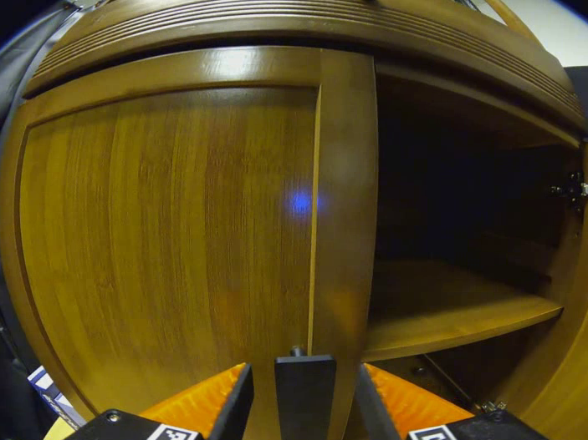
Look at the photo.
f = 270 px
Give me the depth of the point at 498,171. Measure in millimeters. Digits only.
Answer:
306
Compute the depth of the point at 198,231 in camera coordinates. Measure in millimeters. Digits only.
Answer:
137
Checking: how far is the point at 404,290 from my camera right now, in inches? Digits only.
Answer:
10.6
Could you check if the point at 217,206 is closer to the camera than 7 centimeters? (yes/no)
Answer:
No
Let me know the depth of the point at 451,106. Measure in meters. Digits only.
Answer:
0.174
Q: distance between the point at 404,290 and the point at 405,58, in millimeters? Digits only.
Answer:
257
